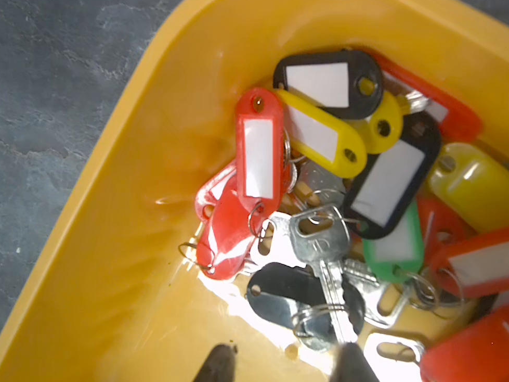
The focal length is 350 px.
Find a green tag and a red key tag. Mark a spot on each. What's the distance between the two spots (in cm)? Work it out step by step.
Green tag: at (394, 251), depth ≈ 13.2 cm
Red key tag: at (505, 348), depth ≈ 12.1 cm
Difference across the image ≈ 4.5 cm
Depth difference = 13.2 − 12.1 = 1.1 cm
Distance = √(difference across the image² + depth difference²) = √(4.5² + 1.1²) = 4.6 cm
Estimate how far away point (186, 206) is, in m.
0.157
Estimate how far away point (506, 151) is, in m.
0.120
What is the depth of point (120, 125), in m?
0.103
